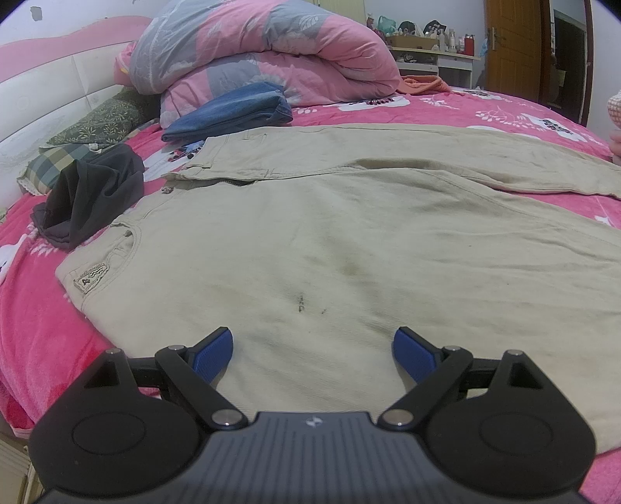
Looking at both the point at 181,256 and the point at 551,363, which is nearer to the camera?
the point at 551,363

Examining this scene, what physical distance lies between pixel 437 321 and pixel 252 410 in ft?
0.37

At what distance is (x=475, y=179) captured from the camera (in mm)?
272

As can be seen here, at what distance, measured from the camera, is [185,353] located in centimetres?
9.6

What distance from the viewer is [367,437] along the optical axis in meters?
0.05

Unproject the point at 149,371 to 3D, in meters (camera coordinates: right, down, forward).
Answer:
(-0.054, 0.036, 0.081)

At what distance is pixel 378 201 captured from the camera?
0.25m

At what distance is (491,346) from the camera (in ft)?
0.45

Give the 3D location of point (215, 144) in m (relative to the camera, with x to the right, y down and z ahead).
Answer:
(-0.169, -0.208, 0.454)

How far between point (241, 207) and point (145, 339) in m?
0.16

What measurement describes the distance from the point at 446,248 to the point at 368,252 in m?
0.06

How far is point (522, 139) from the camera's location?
16.40 inches

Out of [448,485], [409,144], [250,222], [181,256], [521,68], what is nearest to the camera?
[448,485]

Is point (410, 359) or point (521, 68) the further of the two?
point (521, 68)

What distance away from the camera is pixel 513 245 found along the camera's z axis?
0.20 metres

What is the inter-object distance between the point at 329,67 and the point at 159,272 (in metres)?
0.70

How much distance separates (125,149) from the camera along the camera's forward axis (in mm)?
382
